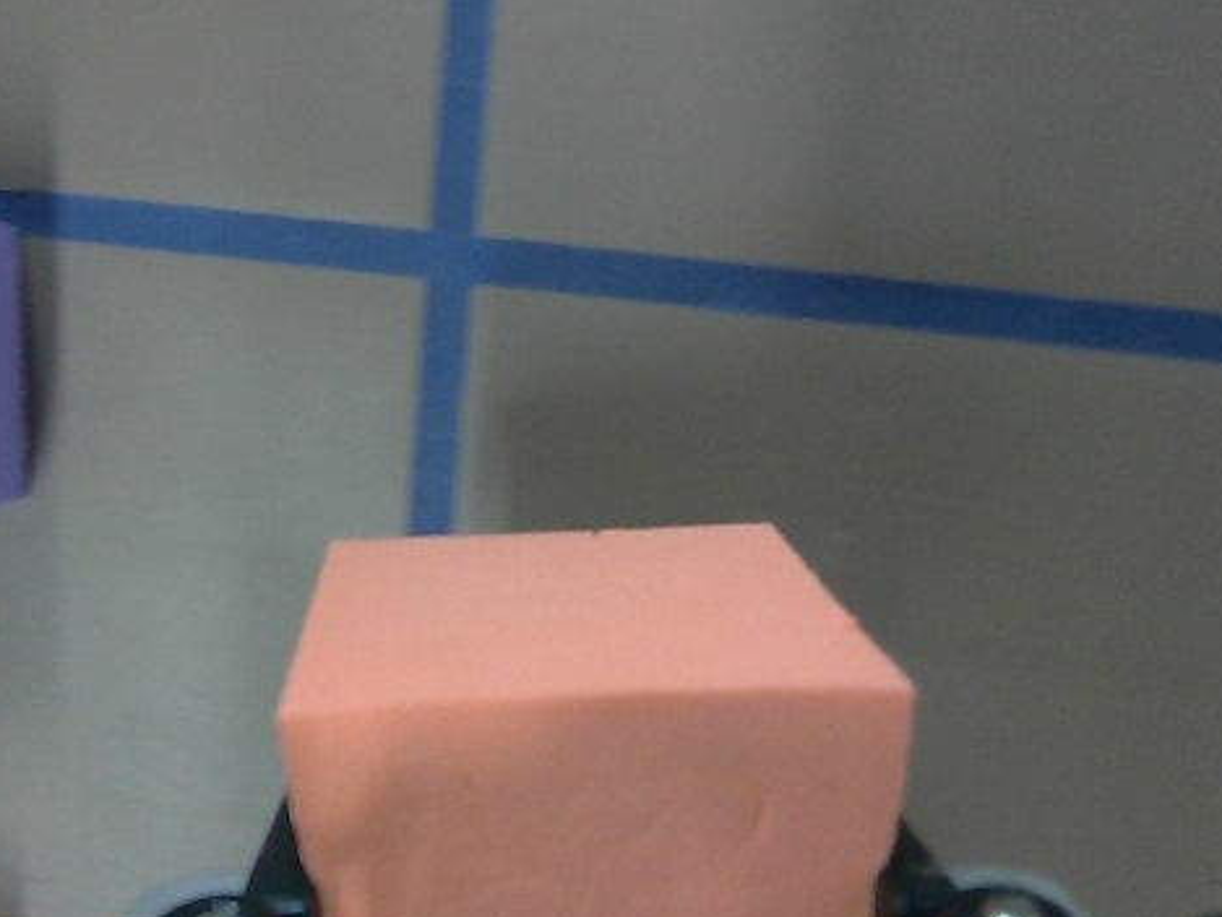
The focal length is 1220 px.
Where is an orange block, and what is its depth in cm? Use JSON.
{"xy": [592, 764], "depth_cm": 12.1}
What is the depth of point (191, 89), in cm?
25.8
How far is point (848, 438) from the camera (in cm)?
25.5
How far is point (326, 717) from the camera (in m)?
0.121
